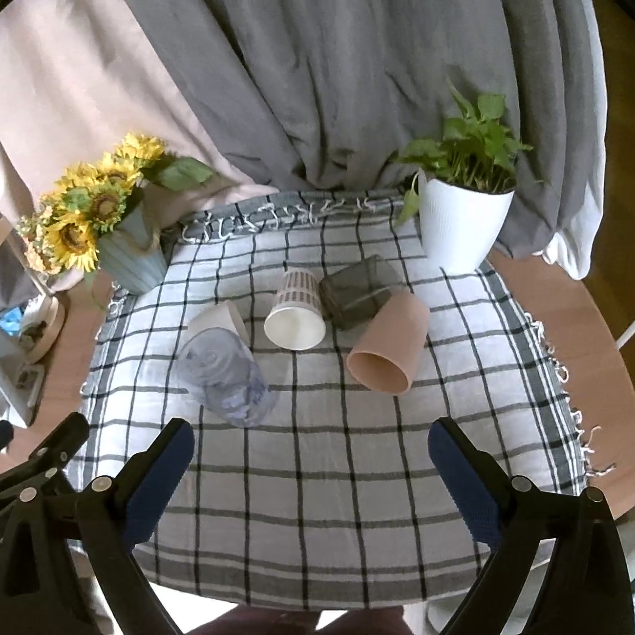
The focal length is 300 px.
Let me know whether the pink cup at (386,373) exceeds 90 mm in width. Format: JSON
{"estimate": false}
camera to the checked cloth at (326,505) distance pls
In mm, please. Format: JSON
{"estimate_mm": 277}
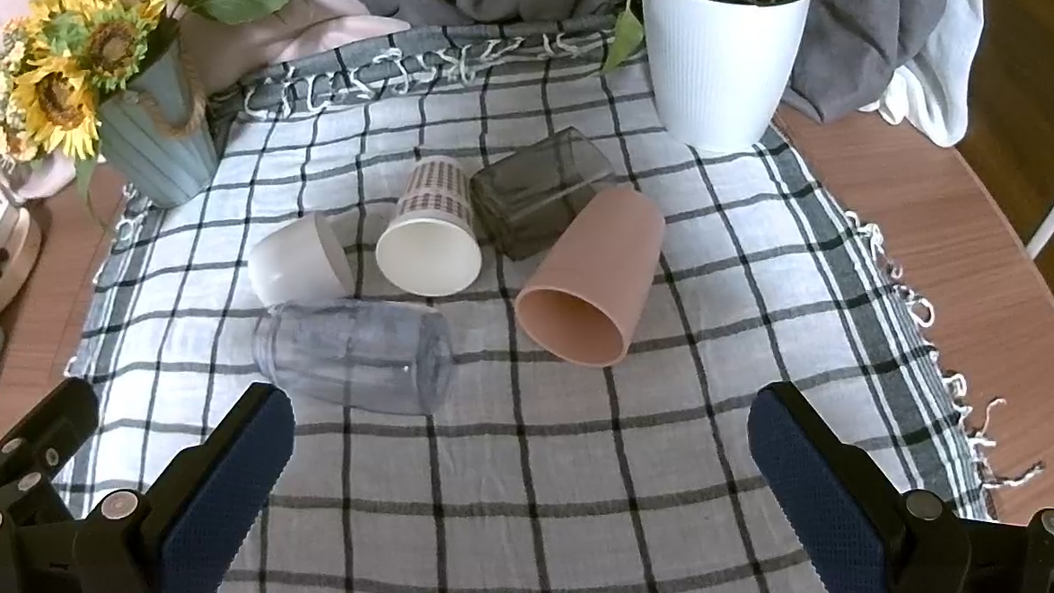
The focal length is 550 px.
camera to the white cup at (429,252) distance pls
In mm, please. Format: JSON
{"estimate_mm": 378}
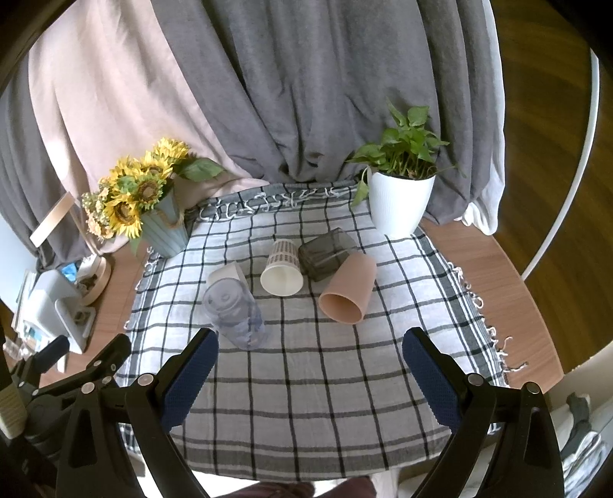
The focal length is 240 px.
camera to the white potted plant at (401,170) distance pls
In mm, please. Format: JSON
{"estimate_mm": 409}
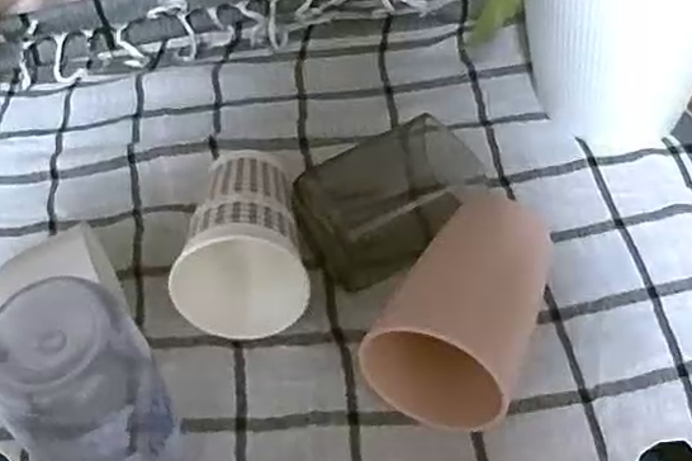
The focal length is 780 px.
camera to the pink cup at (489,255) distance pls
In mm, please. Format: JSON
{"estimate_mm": 371}
